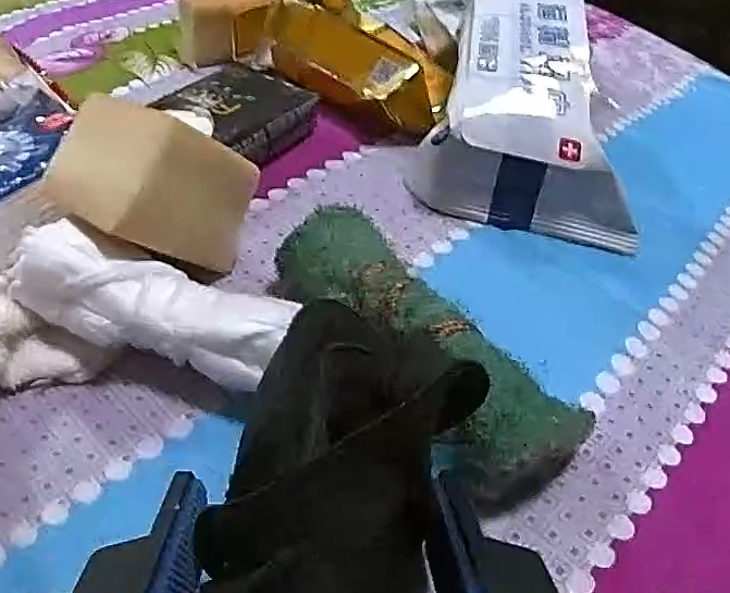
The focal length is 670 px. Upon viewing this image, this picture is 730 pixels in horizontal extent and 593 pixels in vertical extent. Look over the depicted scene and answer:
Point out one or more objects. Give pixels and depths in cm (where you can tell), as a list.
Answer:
- cardboard box [156, 187]: 16.3 cm
- white tissue pack [526, 111]: 21.1 cm
- striped flowered cloth [700, 187]: 24.1 cm
- gold packet [351, 57]: 25.5 cm
- green rolled cloth [428, 318]

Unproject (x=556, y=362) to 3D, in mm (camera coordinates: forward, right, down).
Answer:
(167, 49, 17)

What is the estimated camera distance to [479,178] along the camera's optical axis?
22.0 centimetres

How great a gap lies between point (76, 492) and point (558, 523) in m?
0.10

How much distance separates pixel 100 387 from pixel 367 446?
0.258 ft

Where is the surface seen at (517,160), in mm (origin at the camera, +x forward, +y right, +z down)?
(215, 51, -45)

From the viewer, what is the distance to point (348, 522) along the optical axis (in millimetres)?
101

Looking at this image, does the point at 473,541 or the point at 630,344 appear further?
the point at 630,344

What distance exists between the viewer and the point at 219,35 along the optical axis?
0.938 feet

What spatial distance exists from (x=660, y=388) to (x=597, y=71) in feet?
0.72

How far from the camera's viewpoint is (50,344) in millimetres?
154

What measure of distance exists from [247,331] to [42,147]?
97mm

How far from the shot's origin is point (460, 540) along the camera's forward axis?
0.10m

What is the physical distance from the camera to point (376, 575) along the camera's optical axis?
0.322 ft

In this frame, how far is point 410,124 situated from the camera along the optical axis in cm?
24.6

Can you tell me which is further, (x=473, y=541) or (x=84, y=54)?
(x=84, y=54)

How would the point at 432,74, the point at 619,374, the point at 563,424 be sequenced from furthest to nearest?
the point at 432,74 > the point at 619,374 > the point at 563,424

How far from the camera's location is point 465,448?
0.437 ft
